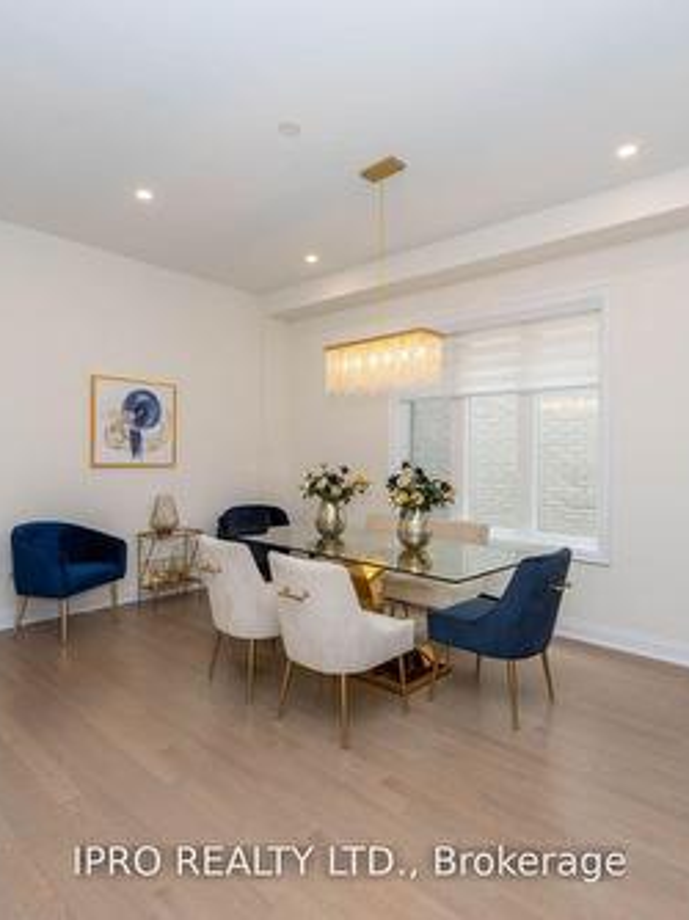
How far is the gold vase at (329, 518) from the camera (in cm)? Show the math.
Edges: (326, 500), (326, 540)
Actual size ≈ 28.2 cm
Size in the image = 540 − 500 = 40 px
Focal length ≈ 550 px
Distance from the camera = focal length × actual size / size in the image = 550 × 28.2 / 40 = 387.8 cm
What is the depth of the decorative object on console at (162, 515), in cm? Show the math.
Edges: (164, 493), (164, 536)
Actual size ≈ 37.9 cm
Size in the image = 536 − 493 = 43 px
Distance from the camera = focal length × actual size / size in the image = 550 × 37.9 / 43 = 484.8 cm
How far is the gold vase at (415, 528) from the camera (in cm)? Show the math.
Edges: (413, 508), (413, 553)
Actual size ≈ 27.9 cm
Size in the image = 553 − 508 = 45 px
Distance from the camera = focal length × actual size / size in the image = 550 × 27.9 / 45 = 341.0 cm
